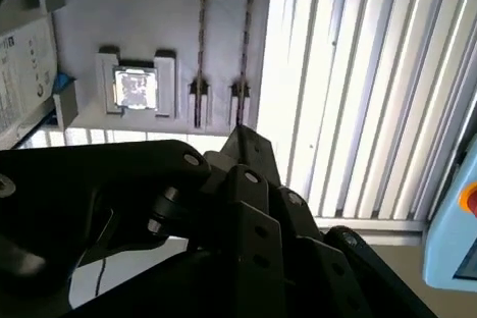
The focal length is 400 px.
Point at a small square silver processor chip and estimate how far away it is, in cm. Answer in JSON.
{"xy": [136, 84], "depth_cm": 33.9}
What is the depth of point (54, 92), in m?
0.33
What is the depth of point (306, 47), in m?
0.34
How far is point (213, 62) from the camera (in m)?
0.34
